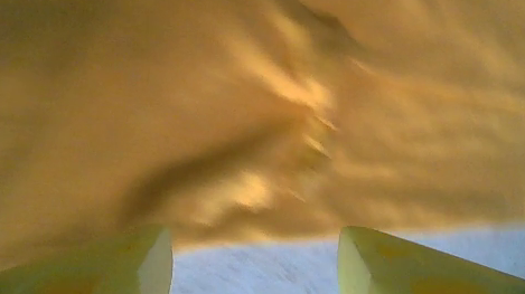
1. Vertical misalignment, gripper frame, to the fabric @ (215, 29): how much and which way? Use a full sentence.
Looking through the wrist camera, the vertical separation between the gripper's forward line and the fabric is 0.7 inches up.
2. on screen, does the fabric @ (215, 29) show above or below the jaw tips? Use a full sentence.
In the picture, the fabric @ (215, 29) is above the jaw tips.
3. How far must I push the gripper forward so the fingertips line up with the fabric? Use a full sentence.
Counting only the direction the gripper points, the fabric is ahead of the jaw tips by 3.4 inches.
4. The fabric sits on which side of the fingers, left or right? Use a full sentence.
In the photo, the fabric is found to the left of the gripper.
